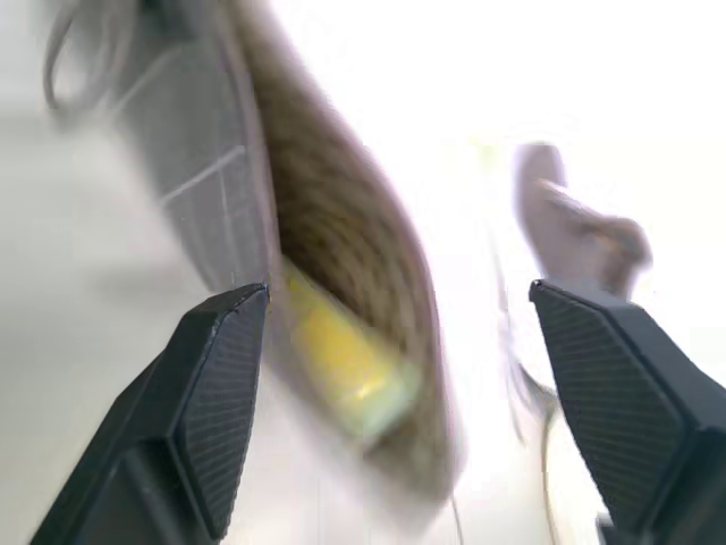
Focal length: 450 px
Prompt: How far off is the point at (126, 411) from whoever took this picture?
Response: From the lens, the point at (126, 411) is about 60 millimeters away.

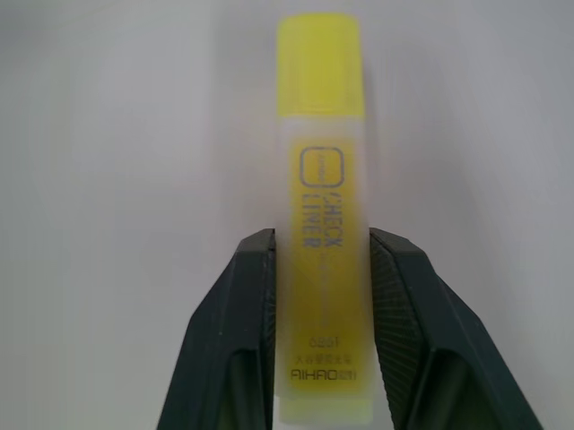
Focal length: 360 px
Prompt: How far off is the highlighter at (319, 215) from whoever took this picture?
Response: From the lens, the highlighter at (319, 215) is about 85 millimeters away.

